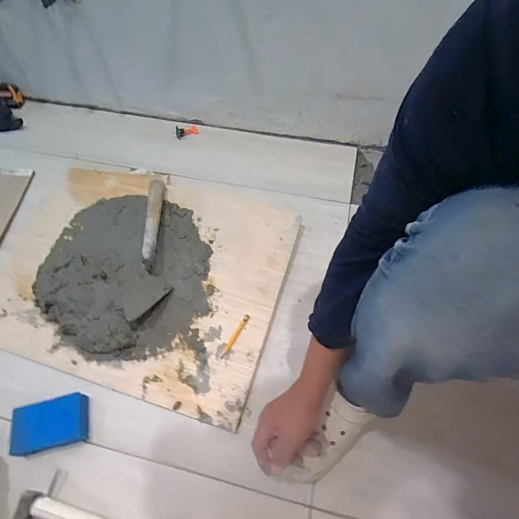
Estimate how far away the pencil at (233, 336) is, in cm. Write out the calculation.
Edges: (248, 315), (221, 357)
Actual span across the view: about 9.3 cm
Apparent span = sqrt((248 - 221)^2 + (357 - 315)^2) = 50 px
Focal length: about 340 px
Distance = focal length * actual span / apparent span = 340 * 9.3 / 50 = 63.2 cm
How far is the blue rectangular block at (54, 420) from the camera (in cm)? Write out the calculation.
Edges: (9, 434), (89, 414)
Actual span across the view: about 13.6 cm
Apparent span = sqrt((89 - 9)^2 + (434 - 414)^2) = 82 px
Distance = focal length * actual span / apparent span = 340 * 13.6 / 82 = 56.4 cm
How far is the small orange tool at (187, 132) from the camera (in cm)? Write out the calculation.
Edges: (175, 134), (197, 128)
Actual span across the view: about 6.3 cm
Apparent span = sqrt((197 - 175)^2 + (134 - 128)^2) = 23 px
Distance = focal length * actual span / apparent span = 340 * 6.3 / 23 = 93.1 cm
